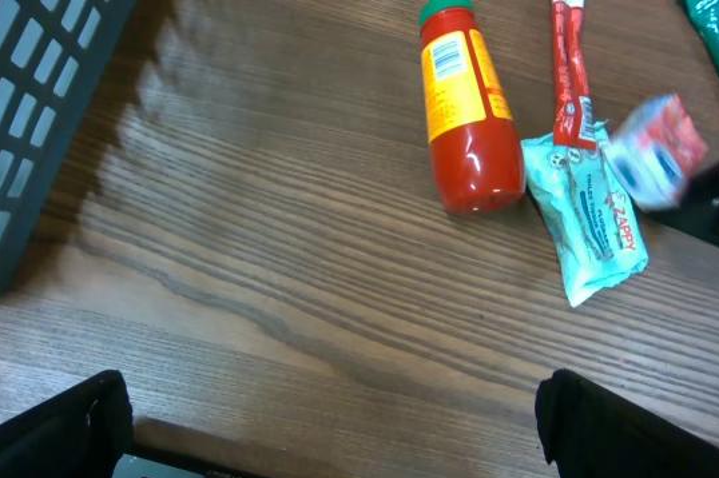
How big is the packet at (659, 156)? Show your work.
Physical size: about 6.9 cm
Endpoints: (633, 111), (682, 194)
Size in pixels = sqrt((682 - 633)^2 + (194 - 111)^2) = 96 px
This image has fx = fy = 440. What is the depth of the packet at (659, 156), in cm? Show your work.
Depth = focal length * physical size / size in pixels = 440 * 6.9 / 96 = 31.6 cm
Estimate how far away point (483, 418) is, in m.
0.326
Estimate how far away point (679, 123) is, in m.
0.309
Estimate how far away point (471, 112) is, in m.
0.285
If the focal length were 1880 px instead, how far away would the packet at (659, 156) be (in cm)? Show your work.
Depth = focal length * physical size / size in pixels = 1880 * 6.9 / 96 = 135.1 cm
